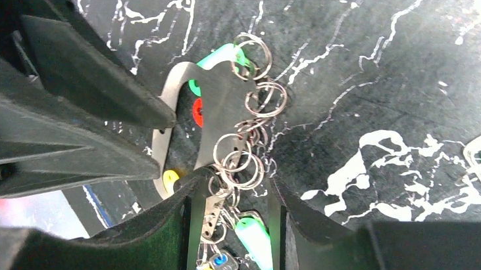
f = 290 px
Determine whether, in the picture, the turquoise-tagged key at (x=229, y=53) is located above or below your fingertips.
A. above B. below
A
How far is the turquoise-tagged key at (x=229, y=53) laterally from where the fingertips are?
0.4 centimetres to the left
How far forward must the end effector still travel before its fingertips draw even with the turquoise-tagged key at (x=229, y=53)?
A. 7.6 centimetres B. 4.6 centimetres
A
